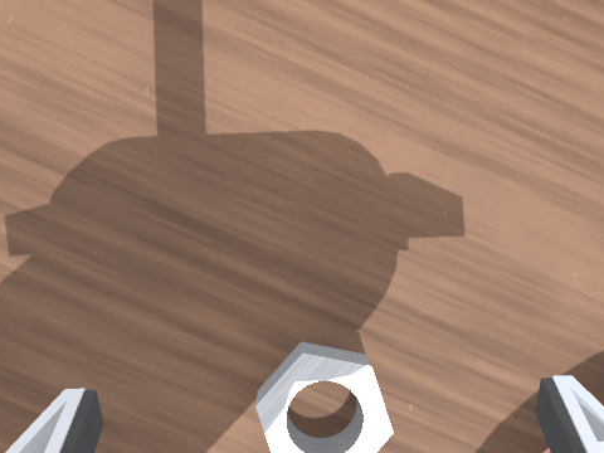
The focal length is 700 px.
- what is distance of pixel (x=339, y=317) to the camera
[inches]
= 9.4
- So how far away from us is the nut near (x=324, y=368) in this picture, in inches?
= 8.6
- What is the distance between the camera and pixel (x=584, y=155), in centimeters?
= 24.1
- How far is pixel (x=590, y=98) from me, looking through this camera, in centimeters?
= 24.1
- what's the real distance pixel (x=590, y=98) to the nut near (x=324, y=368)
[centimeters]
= 13.1
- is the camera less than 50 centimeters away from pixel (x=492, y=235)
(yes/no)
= Yes.
